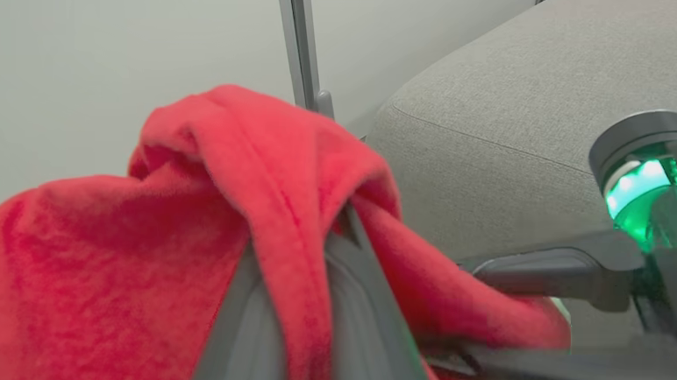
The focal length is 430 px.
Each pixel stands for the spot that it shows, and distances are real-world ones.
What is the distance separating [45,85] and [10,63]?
0.136 ft

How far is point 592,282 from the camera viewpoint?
139mm

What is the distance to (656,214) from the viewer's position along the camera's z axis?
0.480 ft

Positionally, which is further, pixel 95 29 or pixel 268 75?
pixel 268 75

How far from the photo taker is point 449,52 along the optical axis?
3.674 ft

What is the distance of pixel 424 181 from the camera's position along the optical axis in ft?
1.718

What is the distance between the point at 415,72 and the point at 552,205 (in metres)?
0.682

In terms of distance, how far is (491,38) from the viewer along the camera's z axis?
65.7cm

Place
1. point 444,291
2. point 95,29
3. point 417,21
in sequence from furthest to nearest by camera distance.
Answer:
point 417,21, point 95,29, point 444,291

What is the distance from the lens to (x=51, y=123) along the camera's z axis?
0.484 m

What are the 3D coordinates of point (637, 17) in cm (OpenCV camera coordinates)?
(43.3, -24.9, 60.9)

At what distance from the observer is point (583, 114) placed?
1.454ft

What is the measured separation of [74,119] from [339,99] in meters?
0.501

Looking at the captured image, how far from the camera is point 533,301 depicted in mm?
143

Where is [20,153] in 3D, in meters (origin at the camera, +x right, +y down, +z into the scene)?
(-0.368, -0.041, 0.471)

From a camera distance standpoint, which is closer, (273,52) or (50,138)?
(50,138)
